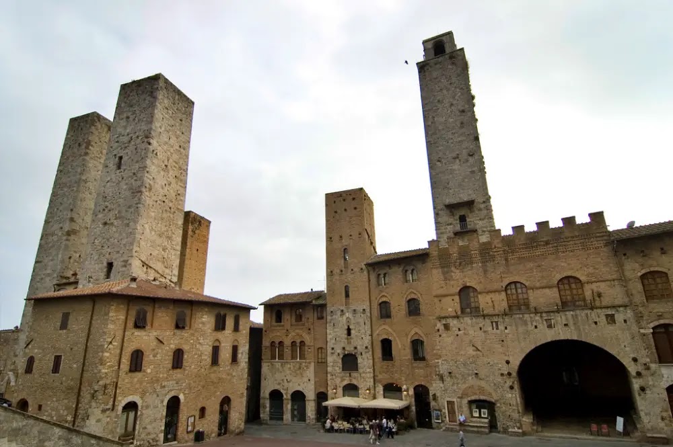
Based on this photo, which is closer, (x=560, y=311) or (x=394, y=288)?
(x=560, y=311)

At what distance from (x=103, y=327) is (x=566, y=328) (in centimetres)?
2629

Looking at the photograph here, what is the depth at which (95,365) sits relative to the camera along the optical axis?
59.7ft

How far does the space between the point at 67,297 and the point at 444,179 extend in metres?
26.4

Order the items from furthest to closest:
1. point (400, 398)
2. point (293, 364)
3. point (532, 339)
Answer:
point (293, 364) → point (400, 398) → point (532, 339)

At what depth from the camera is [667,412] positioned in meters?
18.5

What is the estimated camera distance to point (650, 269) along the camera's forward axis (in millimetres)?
20297

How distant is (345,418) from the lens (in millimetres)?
27922

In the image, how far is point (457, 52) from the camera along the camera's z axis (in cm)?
3120

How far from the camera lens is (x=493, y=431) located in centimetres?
2241

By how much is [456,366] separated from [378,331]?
6607mm

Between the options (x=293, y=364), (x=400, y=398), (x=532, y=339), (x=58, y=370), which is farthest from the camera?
(x=293, y=364)

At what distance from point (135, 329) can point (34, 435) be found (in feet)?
20.4

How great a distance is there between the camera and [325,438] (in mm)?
24188

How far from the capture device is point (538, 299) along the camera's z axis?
22.9 meters

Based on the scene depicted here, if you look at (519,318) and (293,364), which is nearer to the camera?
(519,318)

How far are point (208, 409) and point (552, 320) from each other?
22499mm

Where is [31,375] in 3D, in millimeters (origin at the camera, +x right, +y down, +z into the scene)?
(-16335, 8140, 19156)

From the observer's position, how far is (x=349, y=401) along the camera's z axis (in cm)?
2672

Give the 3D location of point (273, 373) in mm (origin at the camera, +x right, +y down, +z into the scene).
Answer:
(-5670, 13523, 32250)

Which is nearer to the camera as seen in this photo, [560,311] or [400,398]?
[560,311]

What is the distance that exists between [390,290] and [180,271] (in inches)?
691

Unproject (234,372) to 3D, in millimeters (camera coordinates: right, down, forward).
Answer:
(-7393, 10785, 25953)
